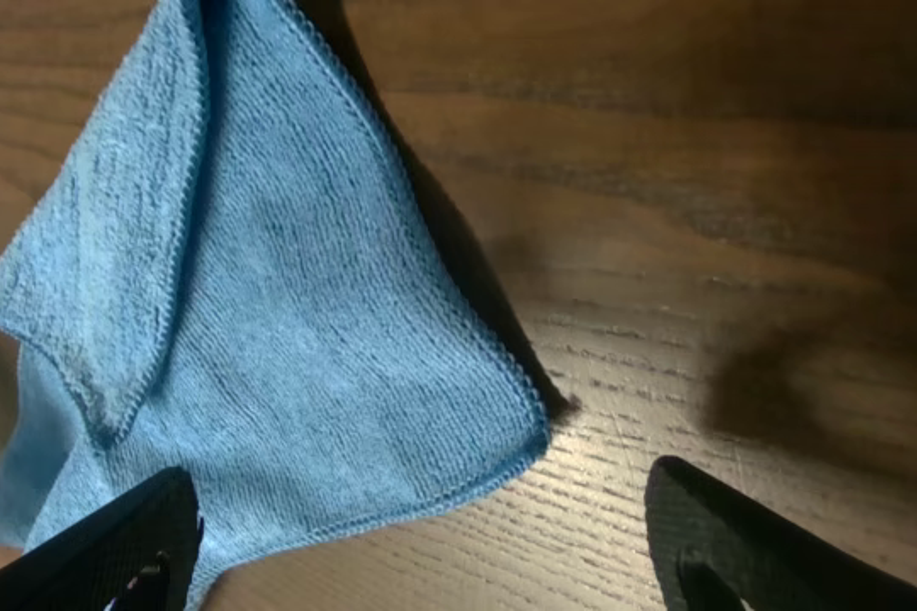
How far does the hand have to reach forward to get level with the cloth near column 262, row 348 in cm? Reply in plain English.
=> Roughly 7.0 centimetres ahead of the tips.
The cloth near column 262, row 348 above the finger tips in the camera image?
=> Yes.
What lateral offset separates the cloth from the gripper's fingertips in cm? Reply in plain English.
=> I'd say 4.4 centimetres left.
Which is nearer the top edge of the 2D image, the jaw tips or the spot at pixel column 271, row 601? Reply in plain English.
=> The jaw tips are nearer the top of the 2D image than the spot at pixel column 271, row 601.
